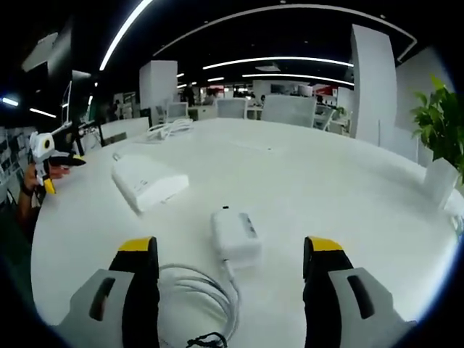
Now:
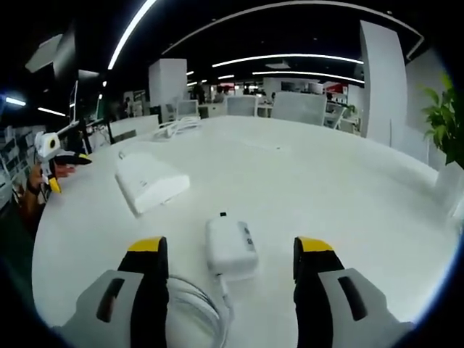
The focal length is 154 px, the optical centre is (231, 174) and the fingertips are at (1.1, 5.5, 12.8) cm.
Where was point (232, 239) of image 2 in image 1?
[236, 228]
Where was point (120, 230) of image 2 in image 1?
[120, 228]
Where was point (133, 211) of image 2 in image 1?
[134, 209]
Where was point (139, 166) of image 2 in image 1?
[135, 167]
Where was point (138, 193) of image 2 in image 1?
[138, 192]
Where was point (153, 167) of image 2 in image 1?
[150, 168]
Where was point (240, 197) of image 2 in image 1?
[237, 194]
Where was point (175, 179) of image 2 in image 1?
[174, 178]
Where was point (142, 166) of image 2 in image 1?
[140, 166]
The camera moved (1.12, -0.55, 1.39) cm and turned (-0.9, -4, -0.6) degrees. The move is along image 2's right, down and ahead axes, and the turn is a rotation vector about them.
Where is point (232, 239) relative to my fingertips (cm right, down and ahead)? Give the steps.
In image 1: (236, 228)
Lens distortion: small
With the camera's turn undone = (236, 228) rotated by (0.9, 4, 0.6) degrees = (246, 226)
Parallax in x = 246 - 232 = 14 px
Pixels from centre = 246 - 231 = 15 px
Depth = (focal length * move right - pixels from centre * move ahead) / parallax = (154 * 1.12 - 15 * 1.39) / 14 = (172.48 - 20.85) / 14 = 151.63 / 14 = 10.8 cm
Right of the camera ≈ 0.1 cm
Down from the camera ≈ 4.9 cm
Offset = (right, down, depth) - fingertips = (0.1, 4.9, 10.8) - (1.1, 5.5, 12.8) = (-1.0, -0.6, -2.0) cm
Between the fingers? yes
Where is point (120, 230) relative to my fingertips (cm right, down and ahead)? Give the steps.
In image 1: (120, 228)
Lens distortion: too large to triangulate
Depth by eye ≈ 14.6 cm
Right of the camera ≈ -13.9 cm
Down from the camera ≈ 7.0 cm
Offset = (right, down, depth) - fingertips = (-13.9, 7.0, 14.6) - (1.1, 5.5, 12.8) = (-15.0, 1.5, 1.8) cm
Between the fingers? no
